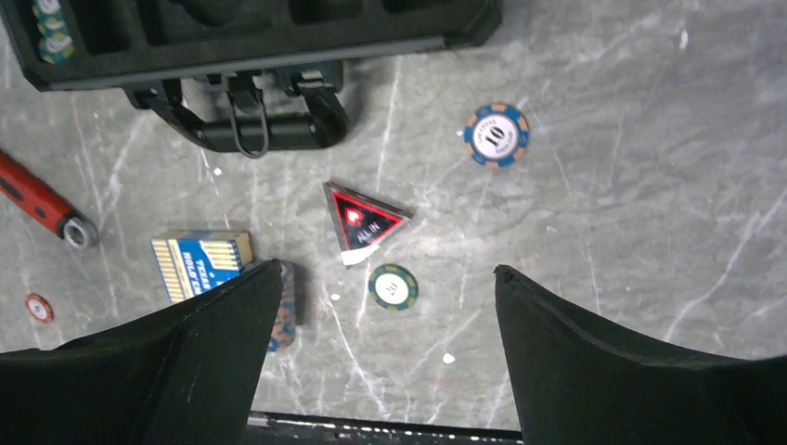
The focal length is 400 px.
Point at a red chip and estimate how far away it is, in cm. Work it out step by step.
Pixel: (39, 308)
Edges: (29, 295), (51, 322)
Apparent span = √((51 - 29)² + (322 - 295)²) = 35 px
Actual span ≈ 4.0 cm
Depth = focal length · actual span / apparent span = 400 · 4.0 / 35 = 45.7 cm
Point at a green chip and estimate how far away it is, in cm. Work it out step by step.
Pixel: (392, 282)
Edges: (368, 287), (417, 287)
Apparent span = 417 - 368 = 49 px
Actual span ≈ 4.0 cm
Depth = focal length · actual span / apparent span = 400 · 4.0 / 49 = 32.7 cm
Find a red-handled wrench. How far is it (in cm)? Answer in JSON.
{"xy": [23, 187], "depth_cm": 38.8}
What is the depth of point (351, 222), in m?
0.303
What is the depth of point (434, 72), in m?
0.255
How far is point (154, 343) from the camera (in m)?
0.075
